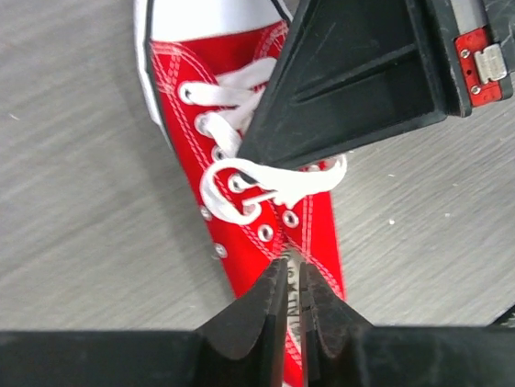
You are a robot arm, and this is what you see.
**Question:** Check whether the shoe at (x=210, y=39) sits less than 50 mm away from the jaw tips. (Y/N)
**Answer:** N

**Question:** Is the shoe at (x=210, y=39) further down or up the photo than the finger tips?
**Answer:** up

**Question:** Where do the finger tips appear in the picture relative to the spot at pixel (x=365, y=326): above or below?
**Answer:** above

